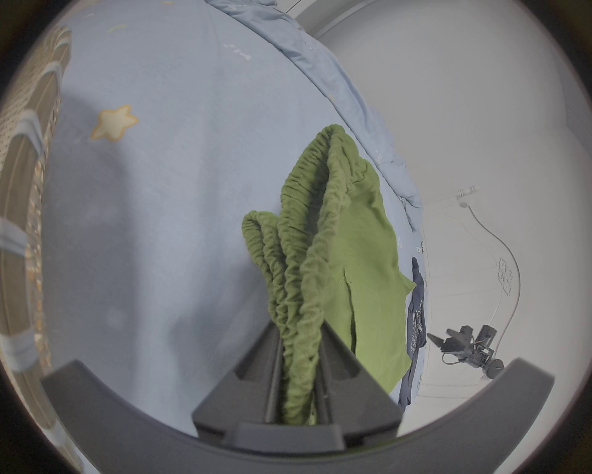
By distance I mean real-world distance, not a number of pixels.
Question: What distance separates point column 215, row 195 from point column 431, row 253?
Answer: Around 1.292 meters, point to point.

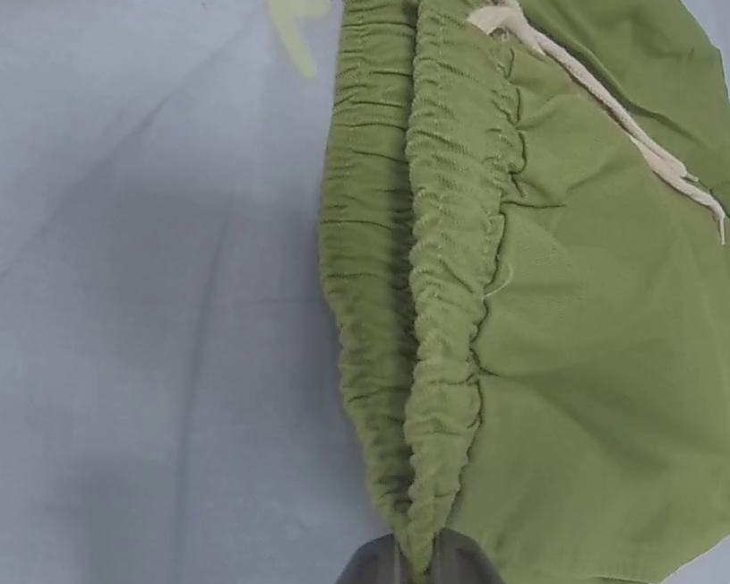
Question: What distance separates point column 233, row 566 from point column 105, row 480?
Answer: Around 0.037 meters, point to point.

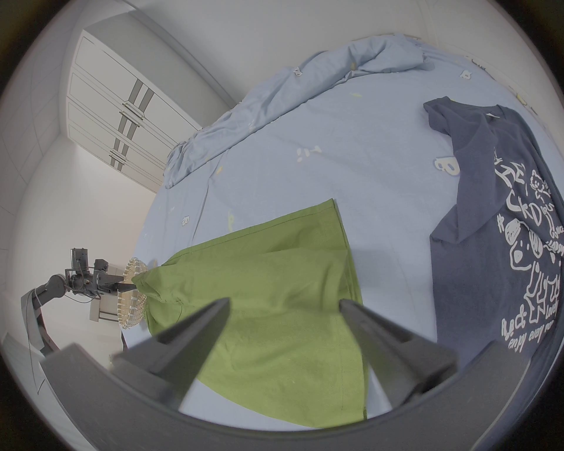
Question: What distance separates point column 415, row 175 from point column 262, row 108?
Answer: Around 0.462 meters, point to point.

